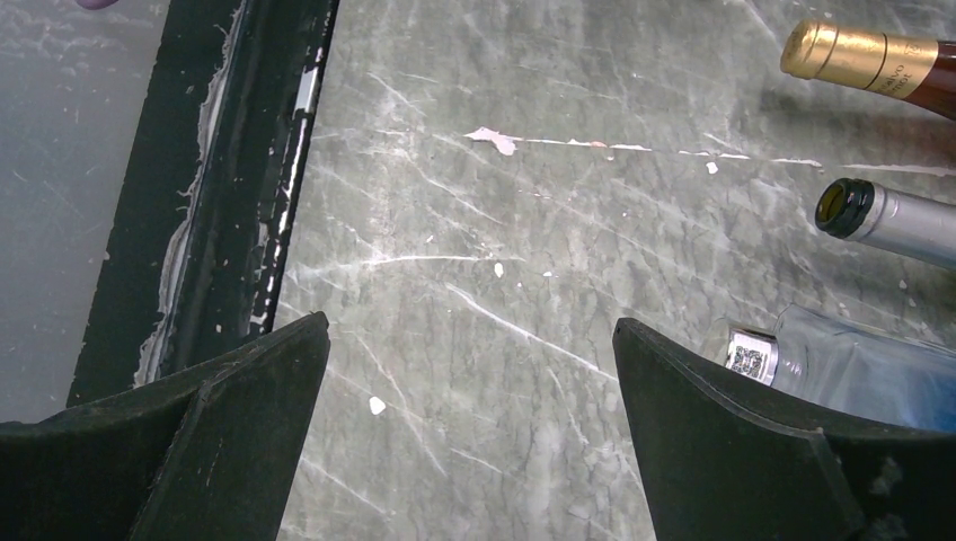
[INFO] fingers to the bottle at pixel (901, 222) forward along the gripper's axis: 76 millimetres
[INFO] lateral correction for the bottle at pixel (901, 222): right
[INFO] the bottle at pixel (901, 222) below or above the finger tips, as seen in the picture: above
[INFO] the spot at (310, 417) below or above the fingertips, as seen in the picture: below
